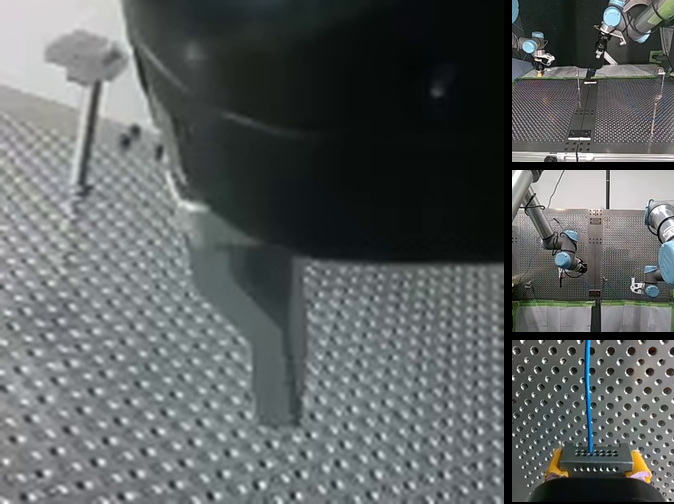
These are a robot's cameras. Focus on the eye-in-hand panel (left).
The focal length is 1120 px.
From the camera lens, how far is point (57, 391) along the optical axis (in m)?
0.62

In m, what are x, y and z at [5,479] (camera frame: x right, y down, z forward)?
(-0.116, 0.108, 0.544)

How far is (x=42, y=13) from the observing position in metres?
1.46

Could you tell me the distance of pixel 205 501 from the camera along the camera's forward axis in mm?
561

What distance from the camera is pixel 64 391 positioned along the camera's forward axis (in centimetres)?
61.9

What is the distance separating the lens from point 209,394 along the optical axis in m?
0.65

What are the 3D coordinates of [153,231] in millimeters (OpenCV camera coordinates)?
(-69, -14, 823)

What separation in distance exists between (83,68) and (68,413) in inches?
10.40

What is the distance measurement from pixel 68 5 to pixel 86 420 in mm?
939

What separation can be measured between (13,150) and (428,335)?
0.34 metres

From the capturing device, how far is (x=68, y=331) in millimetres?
676

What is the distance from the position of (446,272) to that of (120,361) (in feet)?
1.09

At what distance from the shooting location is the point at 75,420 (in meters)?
0.60

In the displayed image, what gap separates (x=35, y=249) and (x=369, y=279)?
242 millimetres

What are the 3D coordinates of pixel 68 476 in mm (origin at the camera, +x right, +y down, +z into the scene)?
(-89, 109, 555)

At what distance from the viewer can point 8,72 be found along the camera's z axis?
4.927 ft

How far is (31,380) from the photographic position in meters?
0.62

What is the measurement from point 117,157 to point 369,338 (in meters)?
0.28
